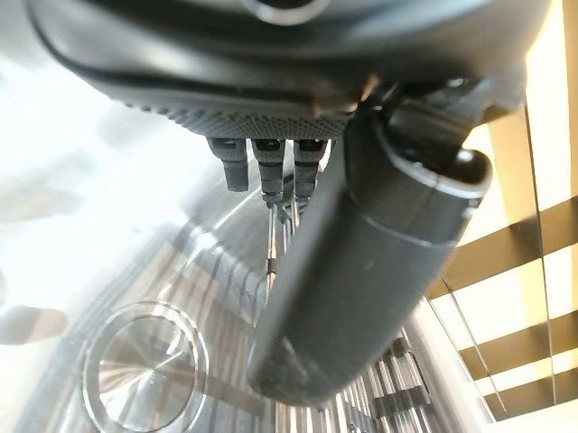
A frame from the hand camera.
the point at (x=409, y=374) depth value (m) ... 0.310
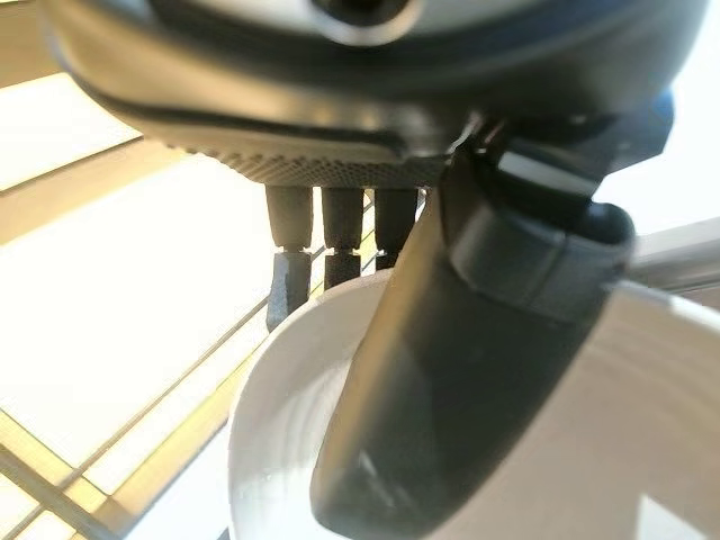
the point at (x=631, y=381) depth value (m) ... 0.101
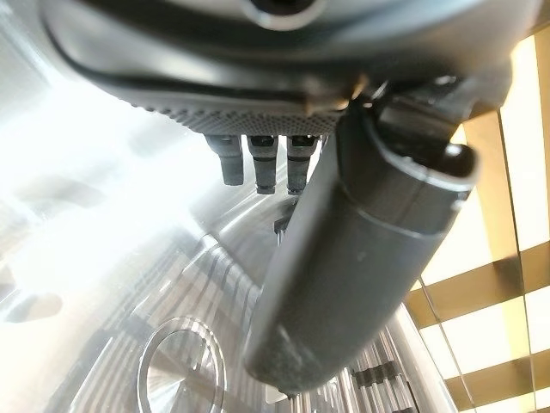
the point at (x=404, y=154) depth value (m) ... 0.051
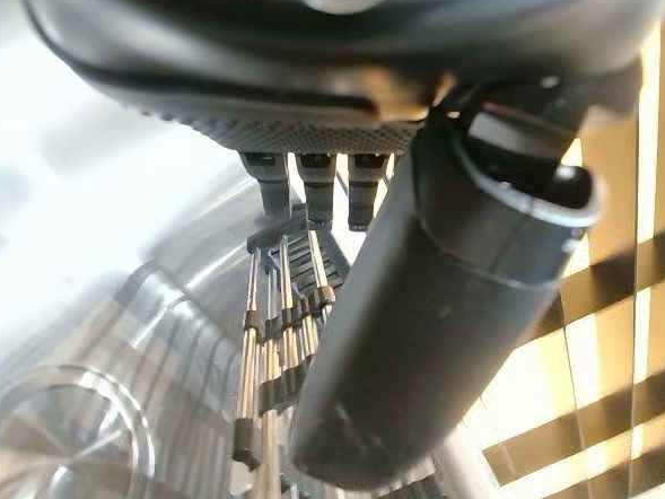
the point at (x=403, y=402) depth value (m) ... 0.064
